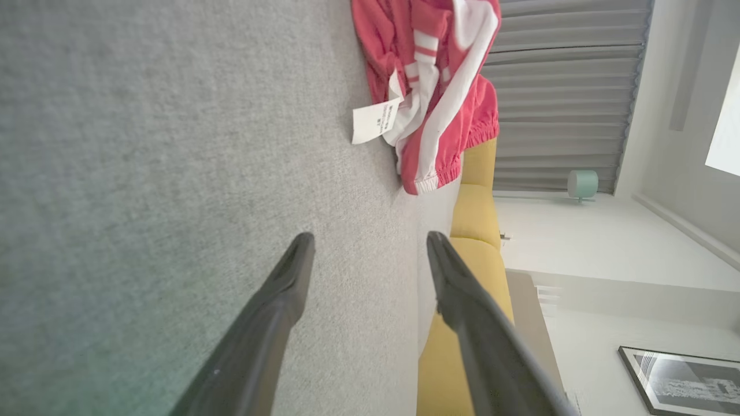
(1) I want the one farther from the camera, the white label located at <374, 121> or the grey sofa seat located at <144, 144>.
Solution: the white label
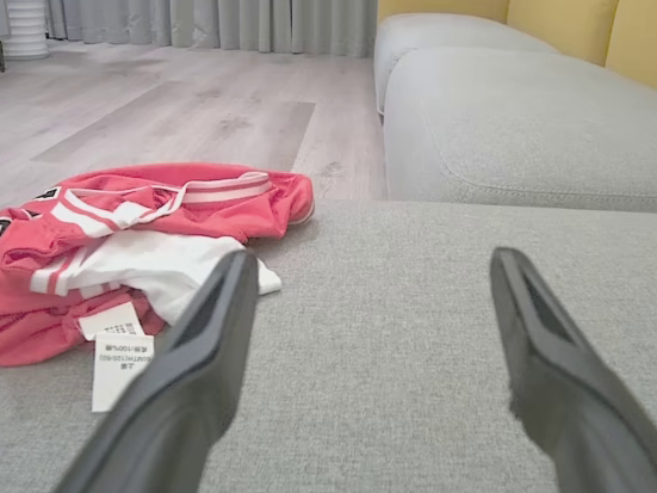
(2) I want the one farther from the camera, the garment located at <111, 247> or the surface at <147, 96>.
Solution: the surface at <147, 96>
